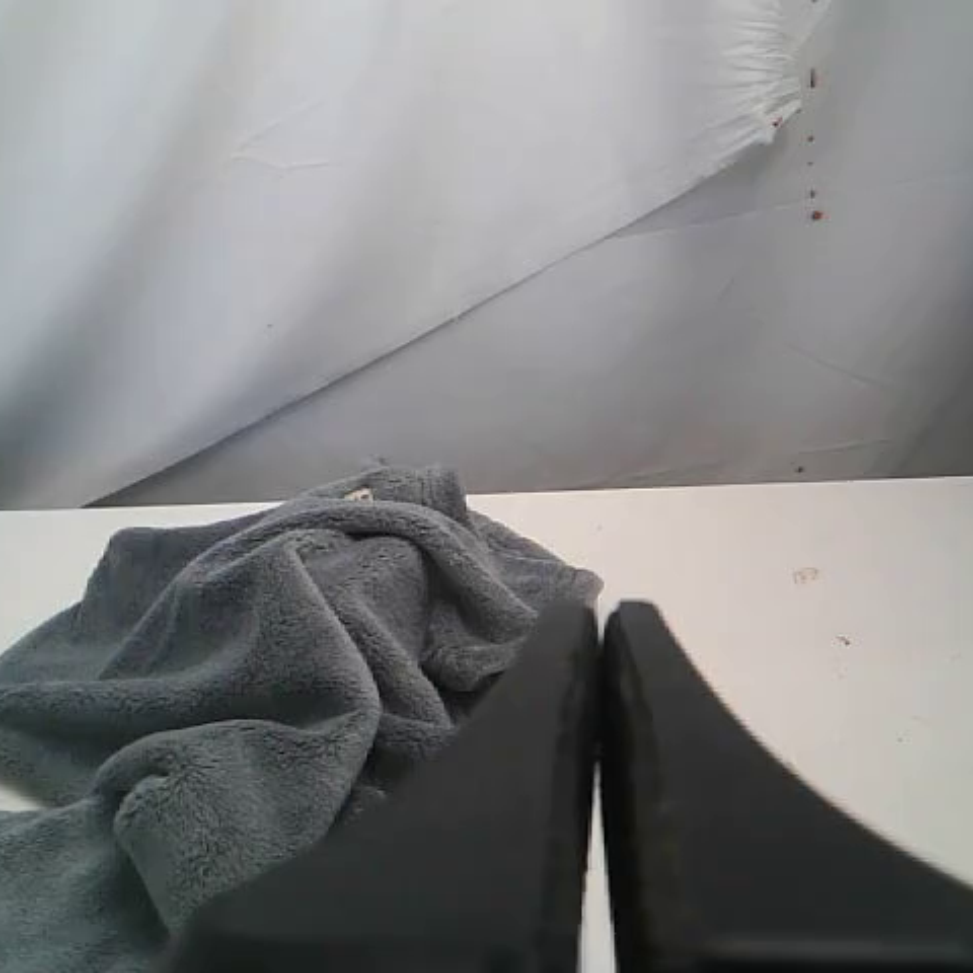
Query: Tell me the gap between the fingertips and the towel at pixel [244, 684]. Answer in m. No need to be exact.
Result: 0.33 m
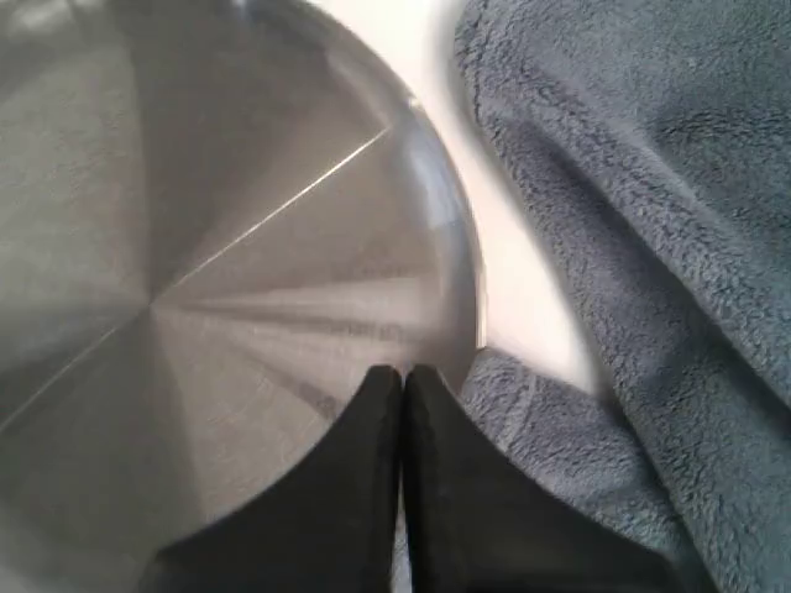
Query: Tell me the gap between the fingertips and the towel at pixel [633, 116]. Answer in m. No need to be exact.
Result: 0.13 m
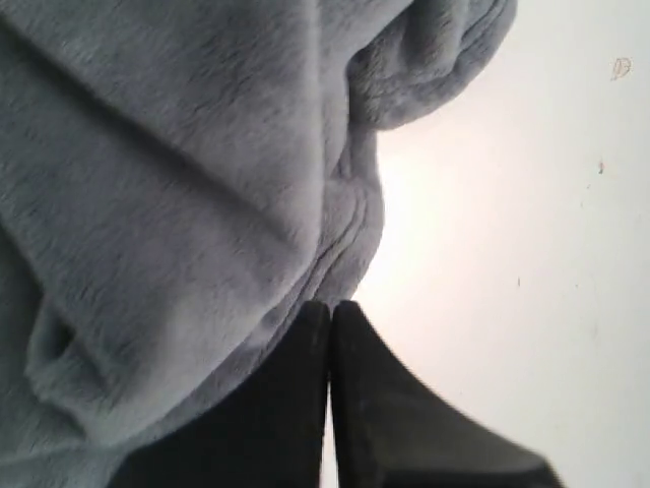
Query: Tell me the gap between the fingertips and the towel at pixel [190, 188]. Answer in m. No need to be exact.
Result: 0.09 m
